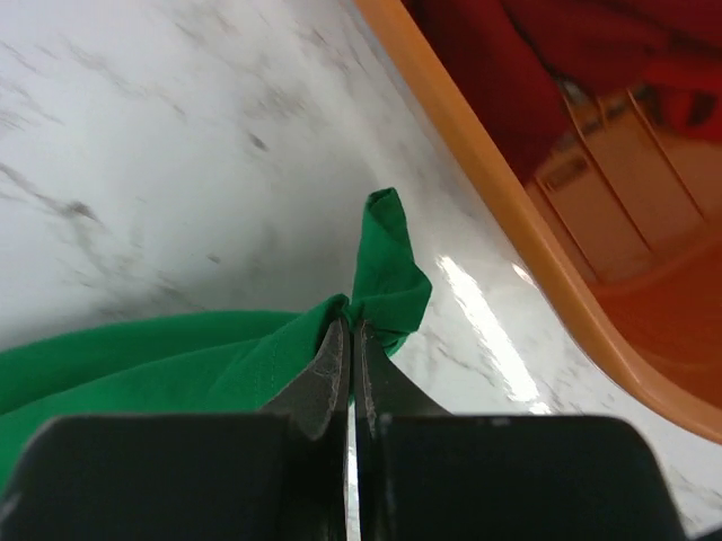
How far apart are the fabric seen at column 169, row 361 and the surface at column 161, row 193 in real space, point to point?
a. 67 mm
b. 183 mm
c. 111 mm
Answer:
c
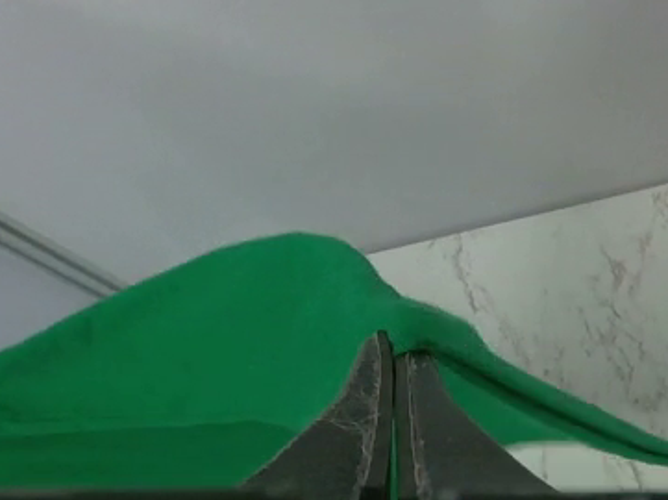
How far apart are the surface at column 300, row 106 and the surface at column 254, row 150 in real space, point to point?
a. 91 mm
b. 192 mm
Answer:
a
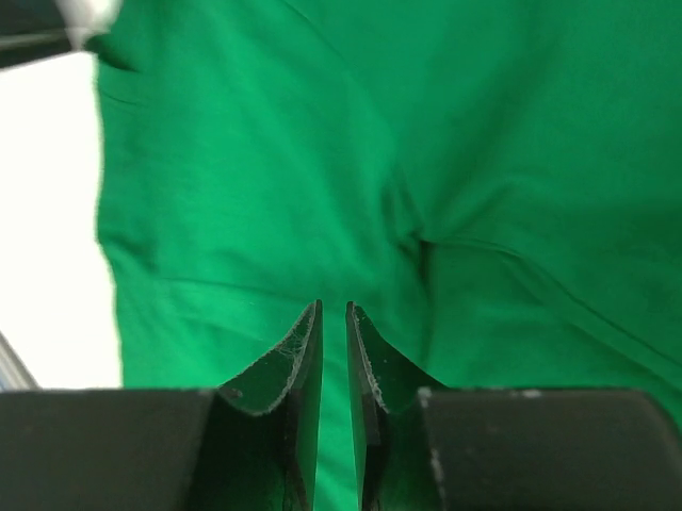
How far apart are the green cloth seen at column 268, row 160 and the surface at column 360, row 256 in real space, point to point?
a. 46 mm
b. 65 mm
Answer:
b
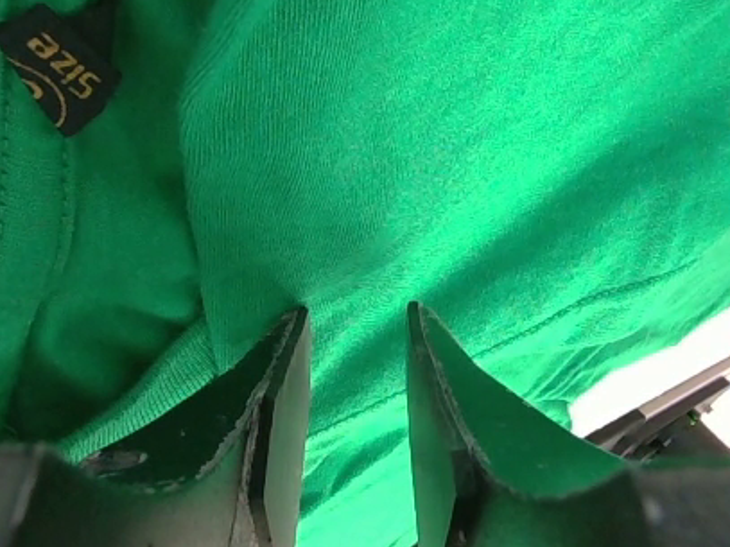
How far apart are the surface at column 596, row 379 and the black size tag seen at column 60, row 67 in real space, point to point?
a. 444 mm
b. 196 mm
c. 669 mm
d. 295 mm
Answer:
d
